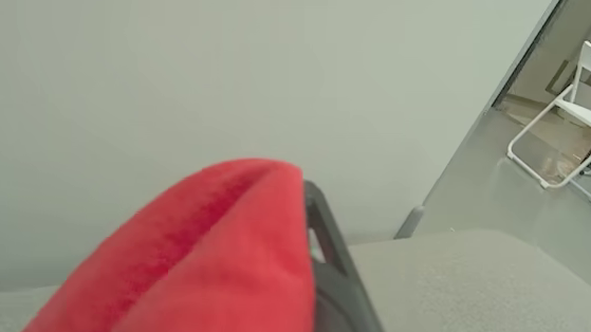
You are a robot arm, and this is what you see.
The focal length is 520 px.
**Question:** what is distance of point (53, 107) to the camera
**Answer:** 572 mm.

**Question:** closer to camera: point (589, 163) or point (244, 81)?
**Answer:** Point (244, 81).

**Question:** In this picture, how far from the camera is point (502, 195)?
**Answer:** 2756 mm.

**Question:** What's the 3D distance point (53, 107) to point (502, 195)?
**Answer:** 2577 mm.

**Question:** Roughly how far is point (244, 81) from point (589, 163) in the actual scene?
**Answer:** 3595 mm.

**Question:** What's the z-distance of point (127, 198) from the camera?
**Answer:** 713 mm.

